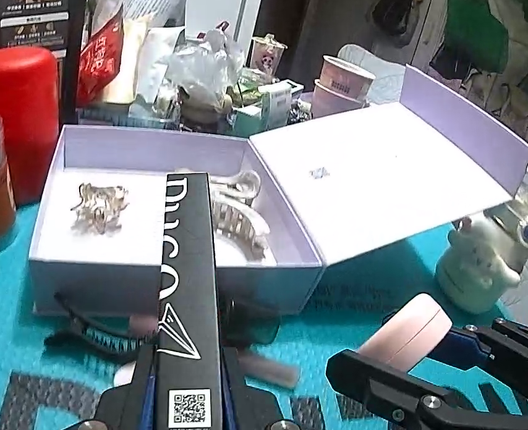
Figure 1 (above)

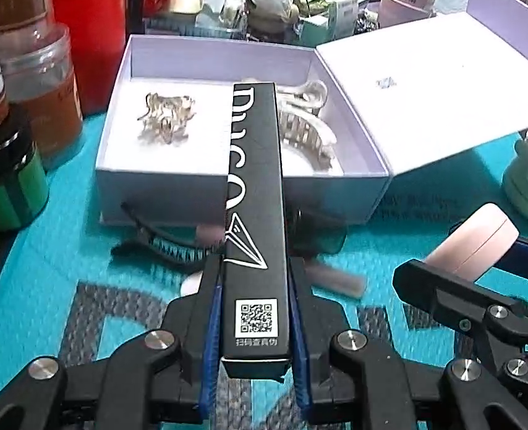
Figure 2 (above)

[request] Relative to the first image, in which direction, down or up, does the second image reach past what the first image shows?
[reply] down
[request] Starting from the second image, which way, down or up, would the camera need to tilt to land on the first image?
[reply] up
